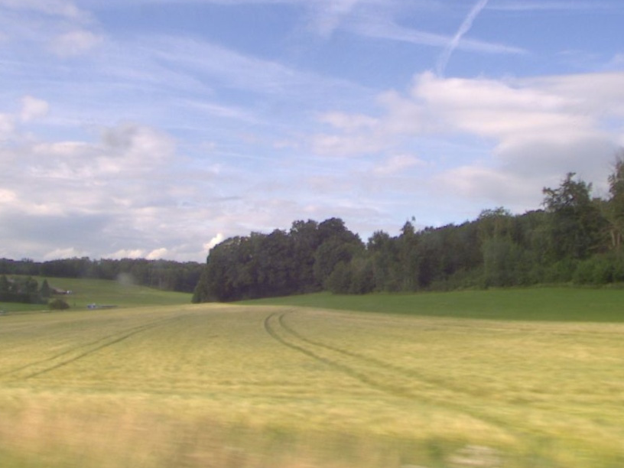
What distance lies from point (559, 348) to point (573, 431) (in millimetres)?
22256

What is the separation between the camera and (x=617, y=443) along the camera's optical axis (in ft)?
35.4

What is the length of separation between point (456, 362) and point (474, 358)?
2.87 metres

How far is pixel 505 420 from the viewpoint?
46.1ft

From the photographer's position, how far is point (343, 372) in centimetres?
2724

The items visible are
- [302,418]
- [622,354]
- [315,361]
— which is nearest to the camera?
[302,418]

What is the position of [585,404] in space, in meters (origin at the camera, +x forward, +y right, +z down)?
(16.21, 5.95, 3.58)

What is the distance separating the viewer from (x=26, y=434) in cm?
729

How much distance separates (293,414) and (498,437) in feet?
14.4

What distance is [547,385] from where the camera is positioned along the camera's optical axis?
20650 millimetres

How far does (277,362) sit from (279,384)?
950cm

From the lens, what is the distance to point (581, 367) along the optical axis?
2428 centimetres

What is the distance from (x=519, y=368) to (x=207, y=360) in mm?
16691

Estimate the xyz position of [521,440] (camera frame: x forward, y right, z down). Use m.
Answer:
(12.93, 3.67, 3.44)

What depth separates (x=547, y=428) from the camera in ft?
40.5

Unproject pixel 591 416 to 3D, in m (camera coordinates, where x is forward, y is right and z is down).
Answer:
(14.11, 5.31, 3.33)

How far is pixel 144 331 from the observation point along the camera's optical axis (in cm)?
7291

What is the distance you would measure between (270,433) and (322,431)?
117 cm

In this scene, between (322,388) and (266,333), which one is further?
(266,333)

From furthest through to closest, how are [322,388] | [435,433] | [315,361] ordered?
[315,361]
[322,388]
[435,433]

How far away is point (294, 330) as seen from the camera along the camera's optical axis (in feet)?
215

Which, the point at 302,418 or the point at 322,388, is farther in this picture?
the point at 322,388

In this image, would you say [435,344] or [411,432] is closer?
[411,432]
